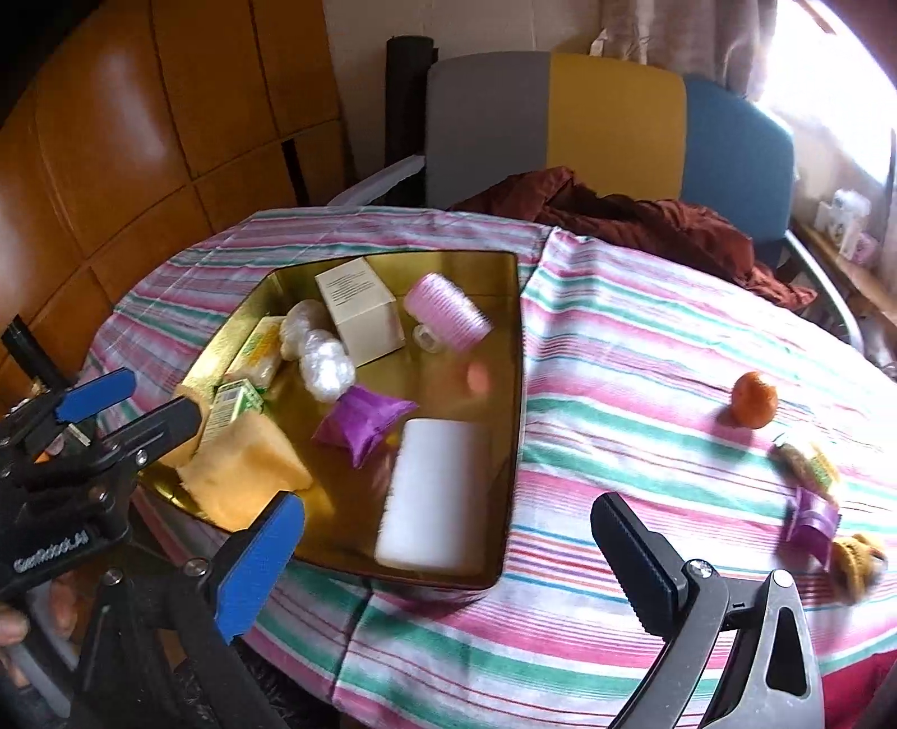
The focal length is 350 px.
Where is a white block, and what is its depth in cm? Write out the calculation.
Location: (437, 493)
Endpoints: (388, 491), (488, 501)
Apparent size = √((488 − 388)² + (501 − 491)²) = 100 px
Actual size ≈ 5.6 cm
Depth = focal length × actual size ÷ apparent size = 350 × 5.6 ÷ 100 = 19.6 cm
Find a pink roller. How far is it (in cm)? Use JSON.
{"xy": [449, 310], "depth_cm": 24.9}
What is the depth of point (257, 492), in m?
0.191
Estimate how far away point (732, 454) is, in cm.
20.5
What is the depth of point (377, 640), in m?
0.156
